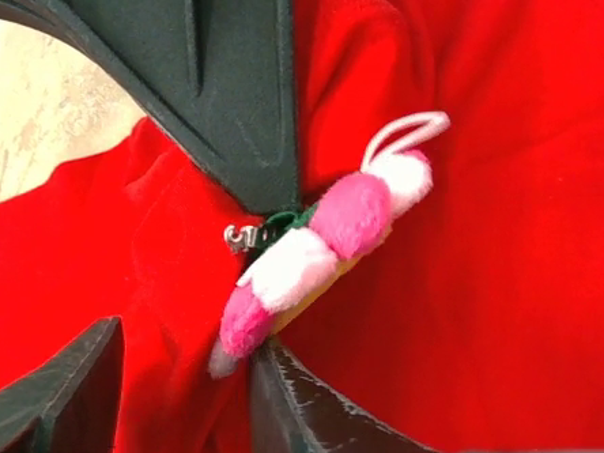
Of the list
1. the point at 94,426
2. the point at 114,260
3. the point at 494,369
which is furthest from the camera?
the point at 114,260

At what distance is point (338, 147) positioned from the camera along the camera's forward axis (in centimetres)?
15.0

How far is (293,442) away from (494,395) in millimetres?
121

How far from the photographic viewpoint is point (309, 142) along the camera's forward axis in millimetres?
150

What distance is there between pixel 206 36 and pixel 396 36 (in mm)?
49

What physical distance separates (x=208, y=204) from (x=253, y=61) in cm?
3.8

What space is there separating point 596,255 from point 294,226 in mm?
100

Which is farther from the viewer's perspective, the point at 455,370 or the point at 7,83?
the point at 7,83

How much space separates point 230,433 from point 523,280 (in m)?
0.10

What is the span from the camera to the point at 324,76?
0.15 m

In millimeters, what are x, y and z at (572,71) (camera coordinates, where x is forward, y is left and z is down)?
(207, -87, -50)

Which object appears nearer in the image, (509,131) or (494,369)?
(494,369)

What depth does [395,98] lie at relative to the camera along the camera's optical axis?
0.511 ft

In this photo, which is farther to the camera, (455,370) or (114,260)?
(114,260)

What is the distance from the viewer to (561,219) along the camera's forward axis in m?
0.19

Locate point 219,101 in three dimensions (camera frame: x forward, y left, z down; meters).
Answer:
(0.141, 0.020, -0.030)

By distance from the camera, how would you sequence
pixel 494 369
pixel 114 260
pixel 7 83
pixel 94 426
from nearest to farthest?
pixel 94 426, pixel 494 369, pixel 114 260, pixel 7 83

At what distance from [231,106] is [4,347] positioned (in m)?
0.18

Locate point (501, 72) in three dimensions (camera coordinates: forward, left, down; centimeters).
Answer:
(21.5, -6.7, -5.3)

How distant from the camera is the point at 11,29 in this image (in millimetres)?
340

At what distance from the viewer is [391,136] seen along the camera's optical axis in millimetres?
153

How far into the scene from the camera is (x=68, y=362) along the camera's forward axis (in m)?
0.11

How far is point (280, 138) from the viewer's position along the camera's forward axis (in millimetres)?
142
